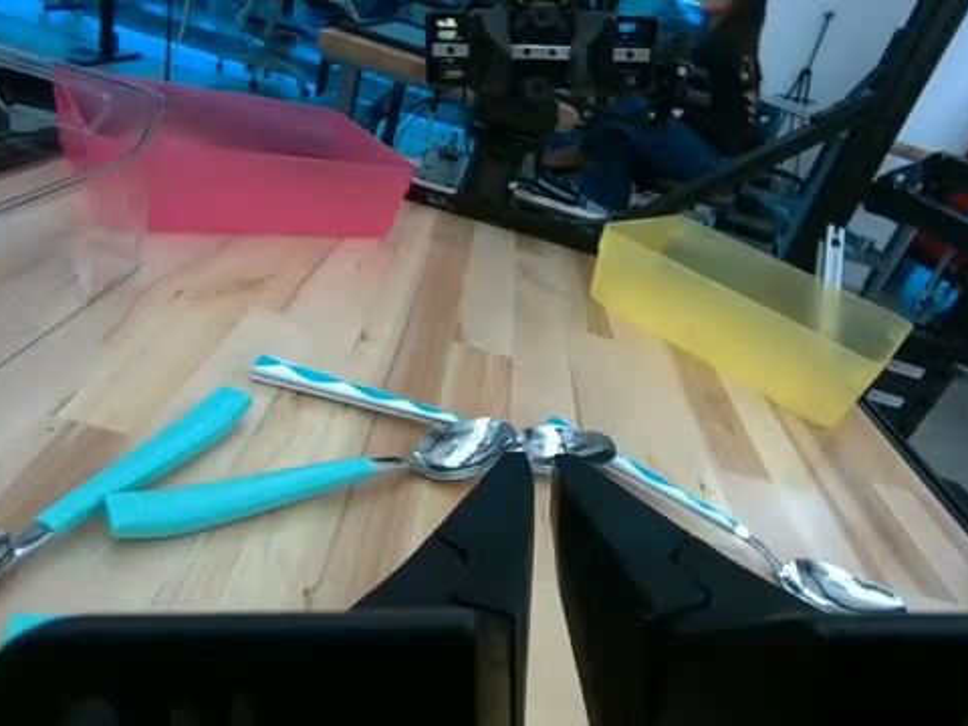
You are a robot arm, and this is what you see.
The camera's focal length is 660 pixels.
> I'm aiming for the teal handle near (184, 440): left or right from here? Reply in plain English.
Compared with the jaws, the teal handle near (184, 440) is off to the left.
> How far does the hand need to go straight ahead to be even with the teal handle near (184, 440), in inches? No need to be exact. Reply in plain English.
Ignoring sideways offset, the teal handle near (184, 440) is ahead of the fingertips along the gripper's axis by 6 inches.
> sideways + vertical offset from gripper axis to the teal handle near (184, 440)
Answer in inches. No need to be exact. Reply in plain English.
Aligning the claw with the teal handle near (184, 440) in the tool frame takes 5 inches left and 3 inches down.
